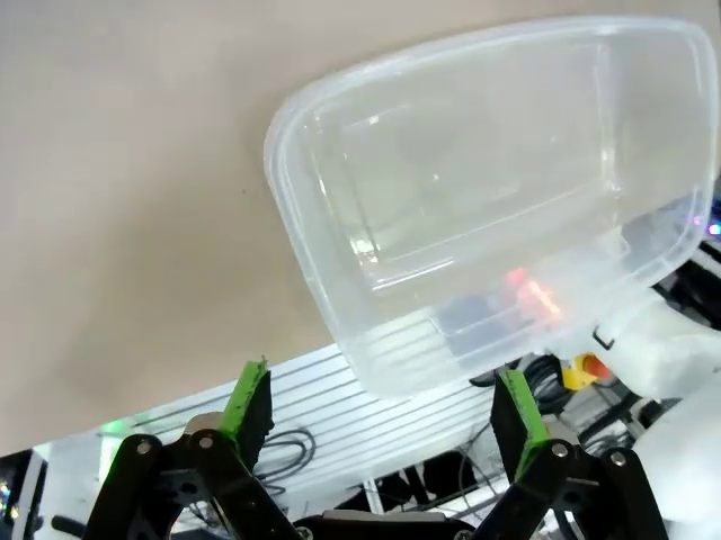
The real-world distance between the point at <517, 389> and the point at <367, 251> is approximately 21.1 centimetres.
The real-world distance between the point at <108, 388> and the point at <589, 378> is approximately 66.6 centimetres.
The real-world distance between the point at <382, 327> and the point at <361, 395> is approximately 28.6 centimetres.
Of the point at <589, 378> and the point at <382, 327>, the more distant from the viewpoint is the point at <589, 378>.
Depth-wise, of the point at <361, 395> and the point at <517, 389>, the nearer is the point at <517, 389>.
